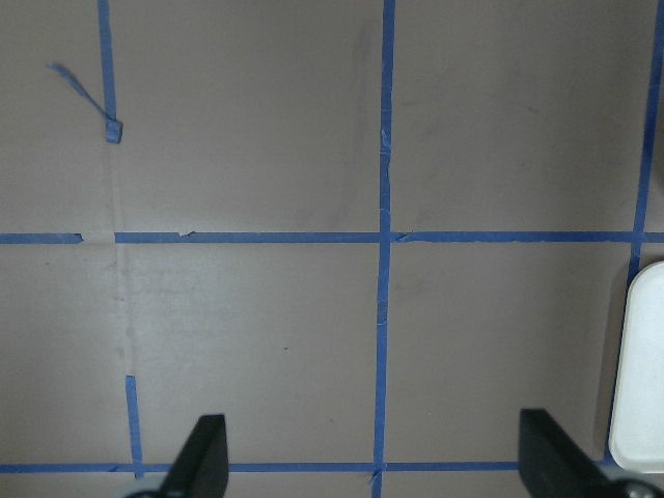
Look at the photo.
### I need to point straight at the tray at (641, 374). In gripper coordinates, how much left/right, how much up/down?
29.3 cm right; 10.1 cm down

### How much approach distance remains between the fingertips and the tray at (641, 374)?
about 31.0 cm

